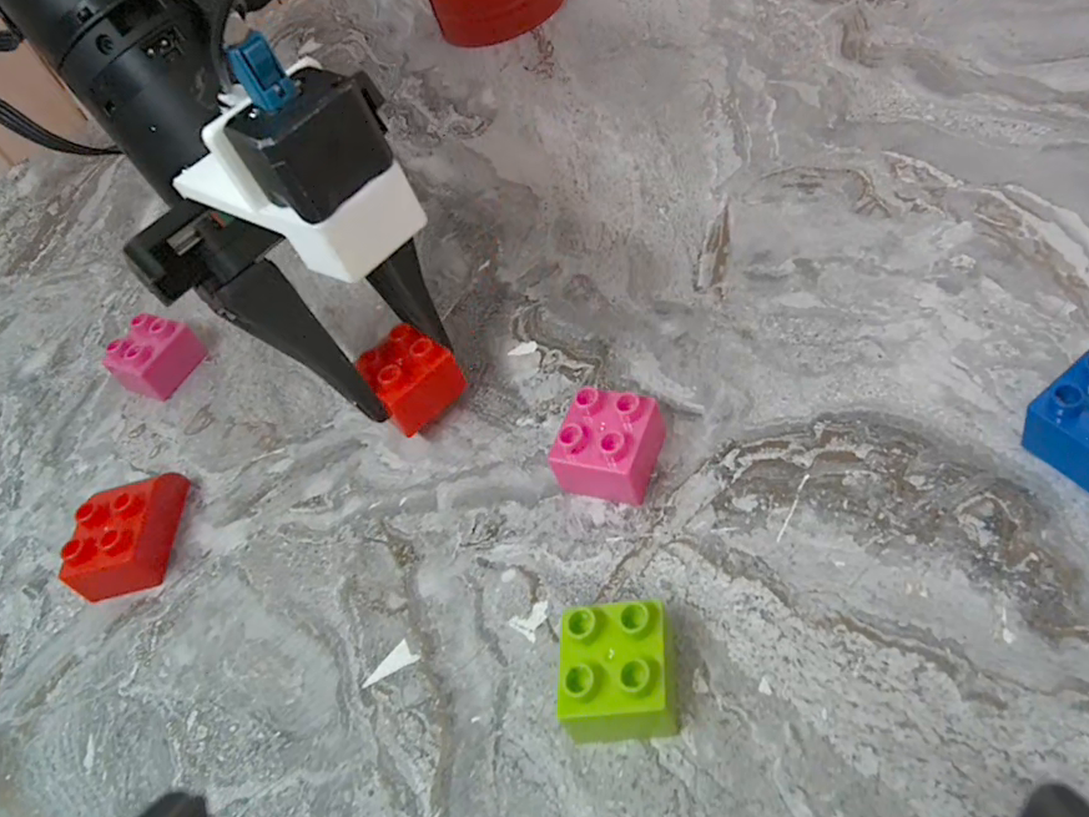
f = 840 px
### From the camera, how far is the red lego brick located at [114, 556], in cm? Answer in a sentence.
The image puts the red lego brick located at [114, 556] at a depth of 32.6 cm.

### Need depth of the pink brick located at [613, 432] from the camera. In cm, please. Answer in a sentence.
The camera is separated from the pink brick located at [613, 432] by 30.0 cm.

### Tell me the width of the pink brick located at [613, 432] in the real world. In cm, please. Answer in a sentence.
A gripper closing on the pink brick located at [613, 432] needs an opening of about 3.7 cm.

### Hey, how wide's the red lego brick located at [114, 556], in cm? Answer in a sentence.
To fit around the red lego brick located at [114, 556], the fingers should spread 3.8 cm.

